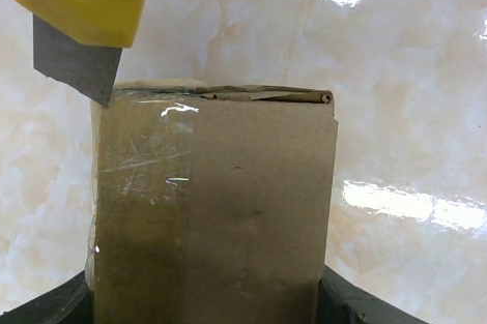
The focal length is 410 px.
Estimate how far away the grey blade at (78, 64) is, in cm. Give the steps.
True span ≈ 1.8 cm
Edge pixels: (33, 47), (115, 78)
Span in pixels = √((115 - 33)² + (78 - 47)²) = 88 px
Depth = focal length × true span / span in pixels = 410 × 1.8 / 88 = 8.4 cm
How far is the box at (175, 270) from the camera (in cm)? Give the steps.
True span ≈ 6.3 cm
Edge pixels: (87, 266), (319, 277)
Span in pixels = √((319 - 87)² + (277 - 266)²) = 232 px
Depth = focal length × true span / span in pixels = 410 × 6.3 / 232 = 11.1 cm
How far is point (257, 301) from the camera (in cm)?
10.7
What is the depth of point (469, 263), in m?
0.191
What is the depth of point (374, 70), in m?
0.187
